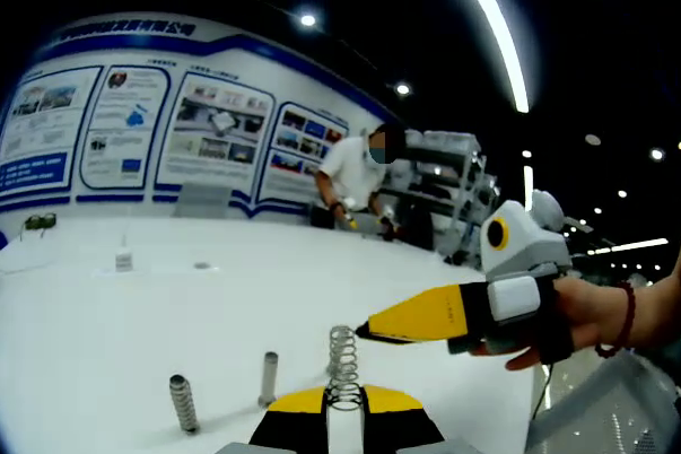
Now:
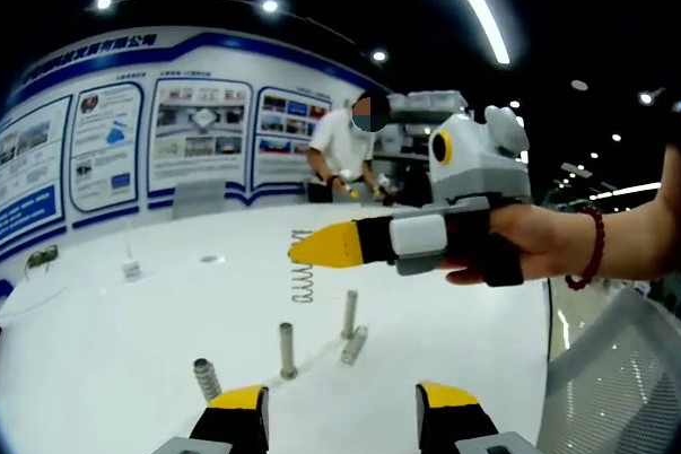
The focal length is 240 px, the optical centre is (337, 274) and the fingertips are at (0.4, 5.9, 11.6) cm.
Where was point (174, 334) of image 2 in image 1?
[155, 340]
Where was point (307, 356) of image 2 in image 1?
[287, 387]
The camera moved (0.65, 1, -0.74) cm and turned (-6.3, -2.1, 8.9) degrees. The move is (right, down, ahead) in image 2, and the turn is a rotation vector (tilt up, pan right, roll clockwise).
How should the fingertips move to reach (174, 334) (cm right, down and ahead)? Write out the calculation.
Match in image 1: (155, 340)
Lens distortion: too large to triangulate
Depth by eye ~ 23.6 cm
Right of the camera ~ -19.9 cm
Down from the camera ~ 7.3 cm
Offset = (right, down, depth) - fingertips = (-19.9, 7.3, 23.6) - (0.4, 5.9, 11.6) = (-20.3, 1.4, 12.0) cm
Would the fingertips close on that exact spot? no
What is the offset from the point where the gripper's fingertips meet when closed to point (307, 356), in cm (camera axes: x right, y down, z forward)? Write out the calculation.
Match in image 1: (287, 387)
Lens distortion: small
Corrected for the turn = (287, 387) rotated by (6.3, 2.1, -8.9) degrees = (313, 361)
Parallax in x = 313 - 307 = 6 px, too small to triangulate
Depth by eye ~ 24.0 cm
Right of the camera ~ -3.2 cm
Down from the camera ~ 8.6 cm
Offset = (right, down, depth) - fingertips = (-3.2, 8.6, 24.0) - (0.4, 5.9, 11.6) = (-3.6, 2.7, 12.4) cm
Would the fingertips close on that exact spot? no
